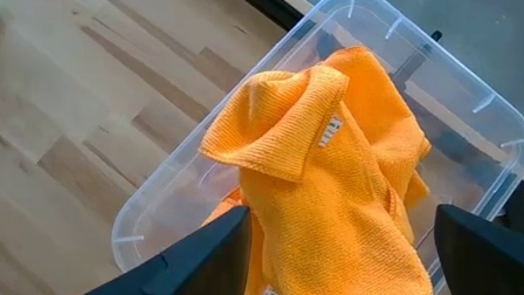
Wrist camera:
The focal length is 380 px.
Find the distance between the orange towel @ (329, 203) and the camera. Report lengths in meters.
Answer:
0.258
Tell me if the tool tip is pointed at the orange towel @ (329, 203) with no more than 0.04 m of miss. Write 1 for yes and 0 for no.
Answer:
0
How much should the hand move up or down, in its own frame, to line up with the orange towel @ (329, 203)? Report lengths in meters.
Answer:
0.064 down
